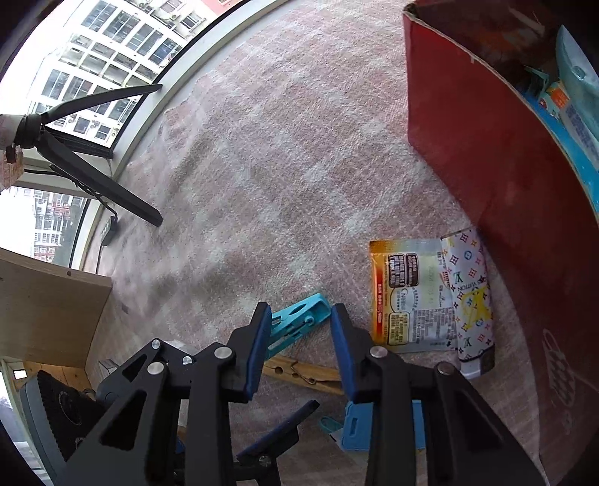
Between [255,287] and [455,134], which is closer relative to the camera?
[455,134]

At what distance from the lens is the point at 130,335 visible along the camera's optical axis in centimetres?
22.5

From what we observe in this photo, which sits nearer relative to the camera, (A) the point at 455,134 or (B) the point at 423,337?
(A) the point at 455,134

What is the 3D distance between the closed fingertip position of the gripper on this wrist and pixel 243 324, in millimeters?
48

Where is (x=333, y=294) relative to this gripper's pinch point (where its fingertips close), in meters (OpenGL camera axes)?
(0.018, 0.011, 0.002)

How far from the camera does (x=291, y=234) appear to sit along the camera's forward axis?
0.140 meters

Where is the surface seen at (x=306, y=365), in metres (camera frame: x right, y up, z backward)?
(0.004, -0.070, -0.126)

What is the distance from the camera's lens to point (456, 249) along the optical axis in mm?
93

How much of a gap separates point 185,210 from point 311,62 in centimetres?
16.5

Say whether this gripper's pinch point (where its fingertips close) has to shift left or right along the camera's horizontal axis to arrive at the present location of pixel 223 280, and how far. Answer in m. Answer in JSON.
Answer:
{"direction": "left", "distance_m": 0.056}

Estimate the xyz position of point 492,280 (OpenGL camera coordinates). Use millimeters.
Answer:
(105, -17, -92)

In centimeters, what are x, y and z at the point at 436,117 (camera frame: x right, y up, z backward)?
(5.1, 4.9, -6.4)

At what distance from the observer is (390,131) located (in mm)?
117

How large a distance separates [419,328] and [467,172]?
8.0cm

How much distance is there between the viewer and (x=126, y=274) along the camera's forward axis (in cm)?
22.6

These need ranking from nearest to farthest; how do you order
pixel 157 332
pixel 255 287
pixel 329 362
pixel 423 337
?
pixel 423 337, pixel 329 362, pixel 255 287, pixel 157 332

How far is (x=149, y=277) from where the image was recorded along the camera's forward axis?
20.0 centimetres

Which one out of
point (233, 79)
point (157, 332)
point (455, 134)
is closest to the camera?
point (455, 134)

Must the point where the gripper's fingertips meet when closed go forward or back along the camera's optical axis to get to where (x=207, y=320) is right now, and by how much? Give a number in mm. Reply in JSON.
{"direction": "forward", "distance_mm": 36}

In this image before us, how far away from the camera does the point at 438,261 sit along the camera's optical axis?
10.4 centimetres

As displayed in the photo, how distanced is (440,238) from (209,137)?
0.192 m

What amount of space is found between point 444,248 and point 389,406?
80 mm

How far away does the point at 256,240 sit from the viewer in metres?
0.149

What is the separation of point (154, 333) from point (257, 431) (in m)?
0.145

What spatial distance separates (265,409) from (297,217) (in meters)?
0.143

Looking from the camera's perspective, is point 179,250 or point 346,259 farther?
point 179,250

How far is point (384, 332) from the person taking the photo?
0.108 m
